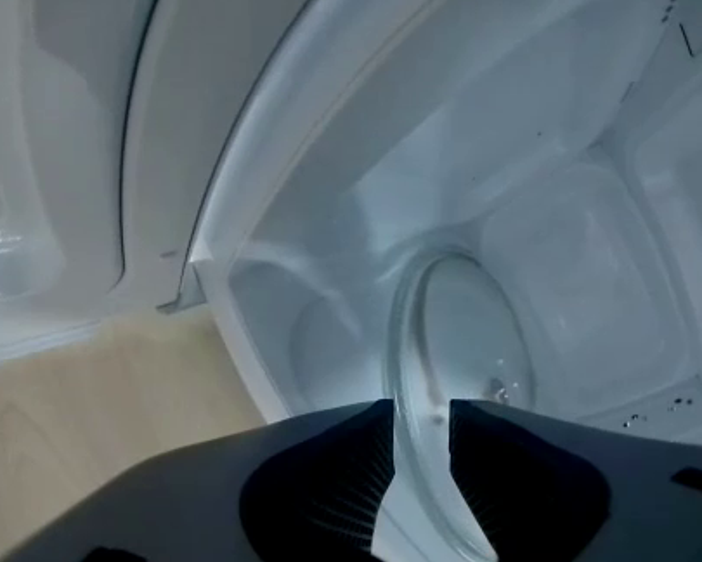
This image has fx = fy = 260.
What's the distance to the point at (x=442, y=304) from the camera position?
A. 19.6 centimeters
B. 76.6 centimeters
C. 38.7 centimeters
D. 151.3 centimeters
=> A
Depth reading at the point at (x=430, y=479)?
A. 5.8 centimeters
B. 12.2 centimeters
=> B
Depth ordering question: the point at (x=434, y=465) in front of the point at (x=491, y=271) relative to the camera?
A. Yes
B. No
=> A
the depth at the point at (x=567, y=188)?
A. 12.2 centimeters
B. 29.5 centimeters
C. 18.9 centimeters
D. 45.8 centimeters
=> C
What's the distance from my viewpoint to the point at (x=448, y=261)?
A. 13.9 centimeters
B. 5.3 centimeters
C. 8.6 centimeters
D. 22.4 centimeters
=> D
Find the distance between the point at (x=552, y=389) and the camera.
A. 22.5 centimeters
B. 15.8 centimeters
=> A
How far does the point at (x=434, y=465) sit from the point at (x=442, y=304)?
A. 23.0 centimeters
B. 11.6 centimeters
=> B
